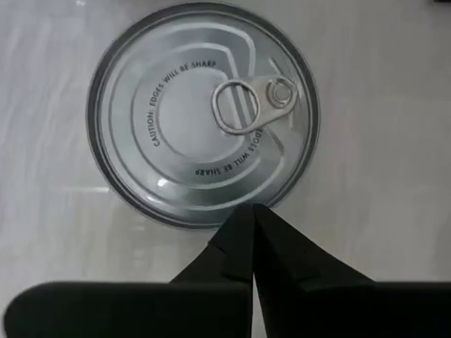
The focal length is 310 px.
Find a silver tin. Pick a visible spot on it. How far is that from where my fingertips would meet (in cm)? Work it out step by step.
Where the fingertips would meet: at (250, 223), depth ≈ 11.0 cm
Silver tin: at (185, 170), depth ≈ 14.0 cm
Ahead = object depth − fingertip depth = 14.0 − 11.0 = 3.0 cm
Right of the fingertips ≈ -2.6 cm
Down from the fingertips ≈ -1.8 cm
Distance = √(ahead² + right² + down²) = √(3.0² + (-2.6)² + (-1.8)²) = 4.4 cm
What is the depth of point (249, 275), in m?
0.061
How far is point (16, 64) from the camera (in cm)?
14.8
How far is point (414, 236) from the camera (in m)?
0.150
